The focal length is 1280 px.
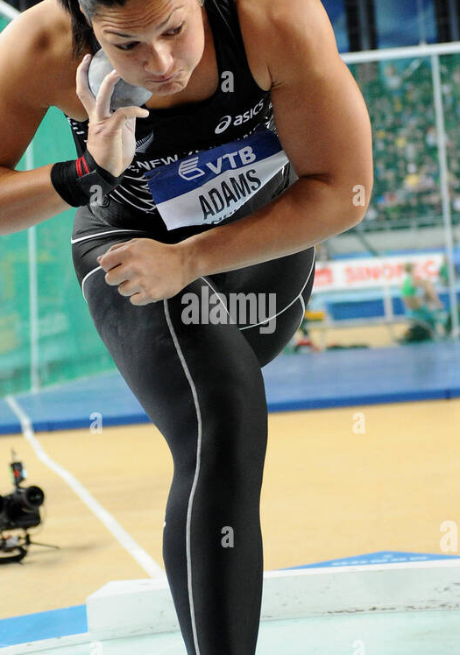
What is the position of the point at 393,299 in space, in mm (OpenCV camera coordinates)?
(1641, -276, 12868)

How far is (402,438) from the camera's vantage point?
22.3 feet

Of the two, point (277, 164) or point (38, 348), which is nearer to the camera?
point (277, 164)

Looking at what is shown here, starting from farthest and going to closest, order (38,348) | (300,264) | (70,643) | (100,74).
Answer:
(38,348)
(70,643)
(300,264)
(100,74)

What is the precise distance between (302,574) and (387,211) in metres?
10.1

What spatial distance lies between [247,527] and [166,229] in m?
0.54

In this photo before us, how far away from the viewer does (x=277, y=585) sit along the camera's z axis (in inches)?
123

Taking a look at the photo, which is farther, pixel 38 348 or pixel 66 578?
pixel 38 348

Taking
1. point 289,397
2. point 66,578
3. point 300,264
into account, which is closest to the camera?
point 300,264

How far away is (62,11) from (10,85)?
0.14m

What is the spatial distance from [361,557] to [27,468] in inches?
133

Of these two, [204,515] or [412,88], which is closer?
[204,515]

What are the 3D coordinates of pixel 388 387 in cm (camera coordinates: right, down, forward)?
(113, 43, 914)

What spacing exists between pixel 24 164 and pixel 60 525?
665cm

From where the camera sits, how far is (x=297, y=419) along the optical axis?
844 cm

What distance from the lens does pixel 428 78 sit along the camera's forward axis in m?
12.7

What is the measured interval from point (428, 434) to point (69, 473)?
1.92 meters

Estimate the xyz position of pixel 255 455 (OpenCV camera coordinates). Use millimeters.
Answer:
(39, 199, 1983)

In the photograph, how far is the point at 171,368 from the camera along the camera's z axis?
198 cm

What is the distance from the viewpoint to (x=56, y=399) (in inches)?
408

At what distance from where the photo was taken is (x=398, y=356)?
38.7 feet

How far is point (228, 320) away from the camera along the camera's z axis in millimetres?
2110

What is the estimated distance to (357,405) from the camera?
8851 millimetres
